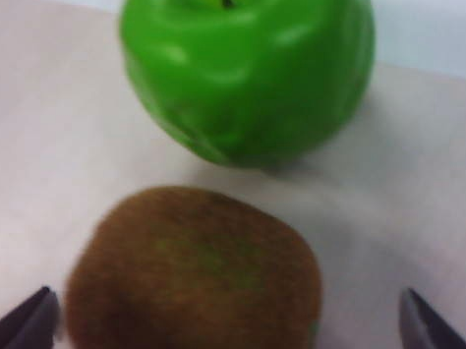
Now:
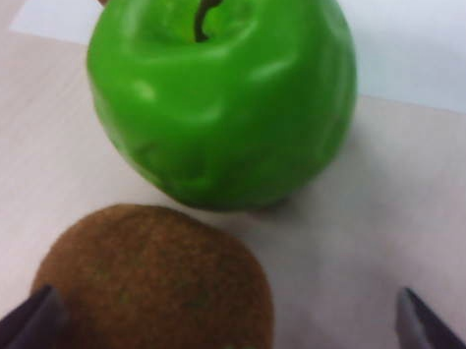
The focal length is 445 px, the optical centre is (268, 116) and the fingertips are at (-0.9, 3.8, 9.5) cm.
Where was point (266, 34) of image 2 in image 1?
[292, 0]
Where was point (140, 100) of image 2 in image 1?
[171, 62]
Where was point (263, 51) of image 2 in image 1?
[289, 15]
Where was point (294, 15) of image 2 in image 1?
out of view
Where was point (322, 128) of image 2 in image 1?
[343, 89]
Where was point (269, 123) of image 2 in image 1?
[294, 82]
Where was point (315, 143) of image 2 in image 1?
[335, 103]
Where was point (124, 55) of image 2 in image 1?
[156, 21]
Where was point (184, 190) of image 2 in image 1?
[211, 146]
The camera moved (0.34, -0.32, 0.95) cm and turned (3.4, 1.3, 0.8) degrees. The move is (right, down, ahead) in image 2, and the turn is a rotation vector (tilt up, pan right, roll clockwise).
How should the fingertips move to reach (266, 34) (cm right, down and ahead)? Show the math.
Same point in image 1: (292, 0)
Lens distortion: small
Corrected for the turn = (292, 0) rotated by (-3.4, -1.3, -0.8) degrees = (280, 28)
Disparity in x = 280 − 266 = 14 px
Pixels from centre = 280 − 268 = 12 px
Depth = (focal length × move right − pixels from centre × move ahead) / disparity = (445 × 0.34 − 12 × 0.95) / 14 = (151.3 − 11.4) / 14 = 139.9 / 14 = 10.0 cm
Right of the camera = (x − centre x) × depth / focal length = (266 − 268) × 10.0 / 445 = 0.0 cm
Down from the camera = (y − centre y) × depth / focal length = (34 − 116) × 10.0 / 445 = -1.8 cm
Offset = (right, down, depth) − fingertips = (0.0, -1.8, 10.0) − (-0.9, 3.8, 9.5) = (0.9, -5.6, 0.5) cm
Between the fingers? no
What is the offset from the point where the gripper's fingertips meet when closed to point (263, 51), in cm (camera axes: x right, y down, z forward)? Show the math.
Same point in image 1: (289, 15)
Lens distortion: small, but the parallax is too slight for a reliable depth
Estimated depth ≈ 10.5 cm
Right of the camera = (x − centre x) × depth / focal length = (263 − 268) × 10.5 / 445 = -0.1 cm
Down from the camera = (y − centre y) × depth / focal length = (51 − 116) × 10.5 / 445 = -1.5 cm
Offset = (right, down, depth) − fingertips = (-0.1, -1.5, 10.5) − (-0.9, 3.8, 9.5) = (0.8, -5.3, 1.0) cm
Between the fingers? no
